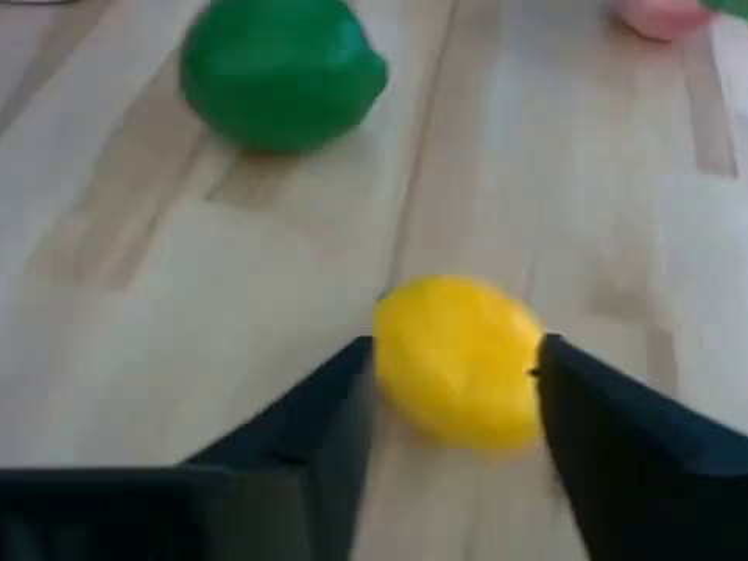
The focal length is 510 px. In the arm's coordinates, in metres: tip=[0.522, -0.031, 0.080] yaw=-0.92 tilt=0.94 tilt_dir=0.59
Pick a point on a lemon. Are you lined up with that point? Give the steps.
Lemon: at (457, 359)
Spot straight below the gripper: (437, 445)
Error right in the picture ≈ 0.005 m
Error up in the picture ≈ 0.023 m
Picture right, in the arm's axes = (cos(yaw), sin(yaw)) = (cos(-0.92), sin(-0.92)) = (0.606, -0.796)
Picture up, in the arm's axes = (-sin(yaw), cos(yaw)) = (0.796, 0.606)
Move = error right × picture right + error up × picture up = 0.005 × (0.606, -0.796) + 0.023 × (0.796, 0.606) = (0.021, 0.010) m
New position = tip + move = (0.522, -0.031) + (0.021, 0.010) = (0.543, -0.021) m
Distance to move = √(0.021² + 0.010²) = 0.023 m
Lined up (within 0.02 m)? 0.023 ≥ 0.02, so no
